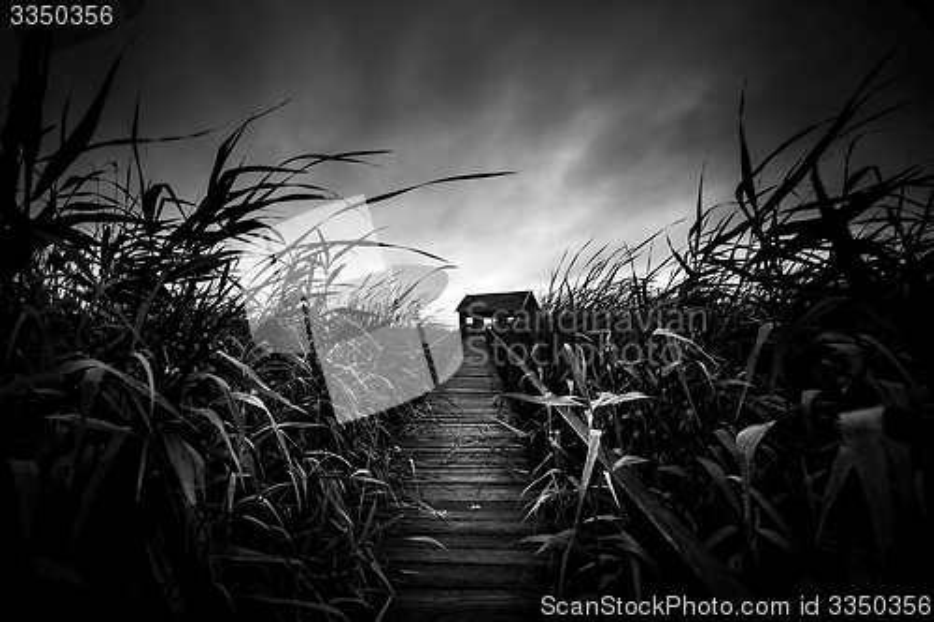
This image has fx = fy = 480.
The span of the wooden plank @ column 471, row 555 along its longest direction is 1.02 m.
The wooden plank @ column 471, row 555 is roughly 0.16 m across.
